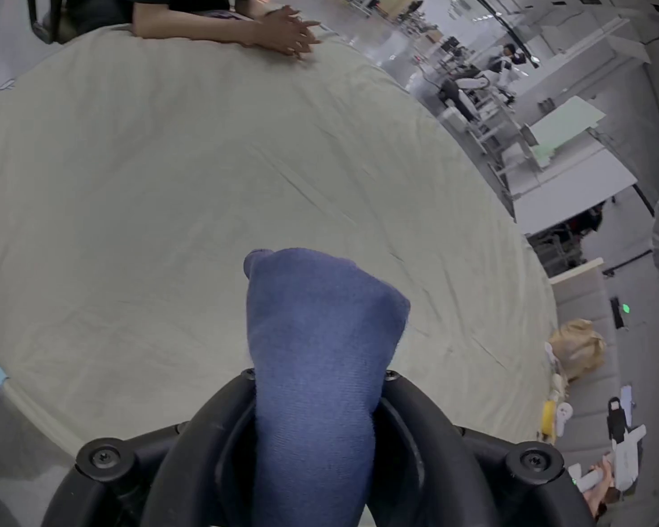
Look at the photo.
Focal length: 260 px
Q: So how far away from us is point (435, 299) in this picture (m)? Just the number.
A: 0.412
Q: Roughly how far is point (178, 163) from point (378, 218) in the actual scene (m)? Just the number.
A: 0.280
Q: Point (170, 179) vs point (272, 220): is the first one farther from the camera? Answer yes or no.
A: no
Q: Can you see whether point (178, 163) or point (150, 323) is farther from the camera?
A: point (178, 163)
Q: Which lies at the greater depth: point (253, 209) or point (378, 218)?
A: point (378, 218)
